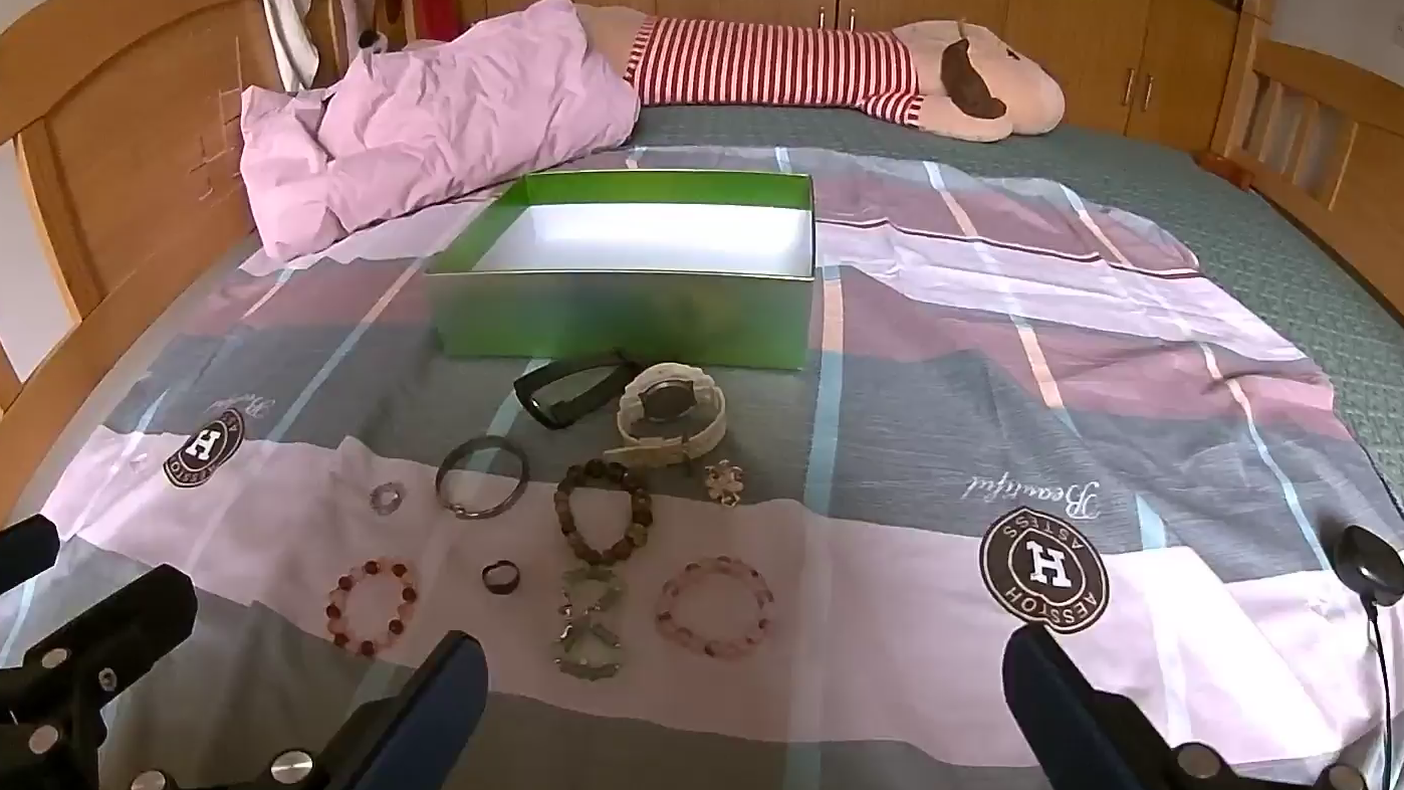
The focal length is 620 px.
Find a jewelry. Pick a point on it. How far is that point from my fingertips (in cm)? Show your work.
Where the fingertips would meet: at (754, 625), depth ≈ 12.9 cm
Jewelry: at (726, 647), depth ≈ 27.4 cm
Ahead = object depth - fingertip depth = 27.4 - 12.9 = 14.5 cm
Right of the fingertips ≈ -1.1 cm
Down from the fingertips ≈ 5.2 cm
Distance = sqrt(ahead^2 + right^2 + down^2) = sqrt(14.5^2 + (-1.1)^2 + 5.2^2) = 15.4 cm
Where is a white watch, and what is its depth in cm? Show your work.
Position in the image: (659, 394)
Opposite edges: (618, 404), (725, 433)
Size in the image = sqrt((725 - 618)^2 + (433 - 404)^2) = 111 px
Physical size ≈ 6.7 cm
Distance = focal length * physical size / size in the image = 620 * 6.7 / 111 = 37.4 cm
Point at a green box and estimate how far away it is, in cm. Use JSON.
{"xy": [531, 289], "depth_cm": 38.2}
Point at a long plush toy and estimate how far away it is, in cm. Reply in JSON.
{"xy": [938, 76], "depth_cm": 90.0}
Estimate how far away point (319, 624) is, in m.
0.263
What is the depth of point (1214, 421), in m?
0.396
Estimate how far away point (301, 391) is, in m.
0.400
